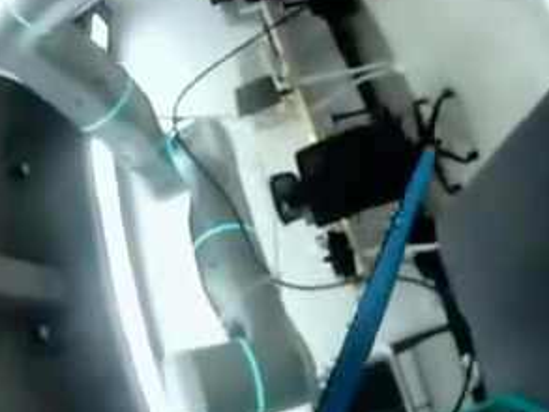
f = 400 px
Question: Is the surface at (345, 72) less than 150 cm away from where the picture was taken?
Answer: Nope

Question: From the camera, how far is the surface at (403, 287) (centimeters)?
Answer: 291.2 cm

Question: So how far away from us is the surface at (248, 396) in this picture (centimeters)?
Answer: 40.0 cm

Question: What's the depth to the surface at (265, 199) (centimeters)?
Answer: 329.7 cm

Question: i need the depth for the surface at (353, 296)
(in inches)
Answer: 113.2 in

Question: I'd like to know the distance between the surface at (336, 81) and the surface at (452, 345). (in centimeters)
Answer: 241.8 cm

